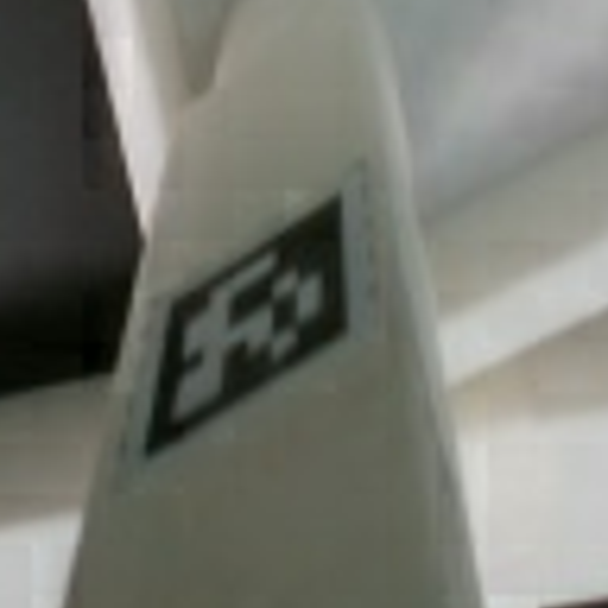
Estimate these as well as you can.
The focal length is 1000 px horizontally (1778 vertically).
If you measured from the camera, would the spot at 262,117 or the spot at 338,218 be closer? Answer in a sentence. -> Of the spot at 262,117 and the spot at 338,218, the shallower in depth is the spot at 338,218.
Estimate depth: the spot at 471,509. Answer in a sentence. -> Looking through the camera, the spot at 471,509 is about 171 millimetres away.
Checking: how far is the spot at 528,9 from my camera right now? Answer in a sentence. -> The spot at 528,9 is at a depth of 179 millimetres.
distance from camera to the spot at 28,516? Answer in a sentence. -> The spot at 28,516 has a depth from the camera of 172 millimetres.
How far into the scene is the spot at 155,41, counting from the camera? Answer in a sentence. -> Judging by eye, the spot at 155,41 is 163 millimetres from the camera.
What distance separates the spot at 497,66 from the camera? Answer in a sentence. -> From where the picture was taken, the spot at 497,66 is about 181 millimetres away.
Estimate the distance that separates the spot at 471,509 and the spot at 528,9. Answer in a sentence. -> distance from the spot at 471,509 to the spot at 528,9 is roughly 51 millimetres
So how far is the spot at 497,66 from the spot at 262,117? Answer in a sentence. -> The direct distance between the spot at 497,66 and the spot at 262,117 works out to 61 millimetres.
